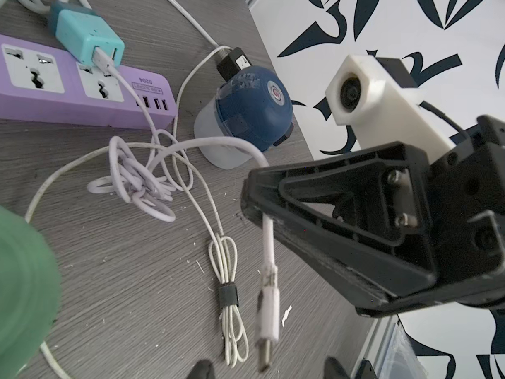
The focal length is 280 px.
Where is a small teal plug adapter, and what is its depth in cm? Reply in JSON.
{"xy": [80, 28], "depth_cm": 23.1}
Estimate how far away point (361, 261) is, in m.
0.11
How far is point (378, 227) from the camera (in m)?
0.12
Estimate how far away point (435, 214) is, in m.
0.12
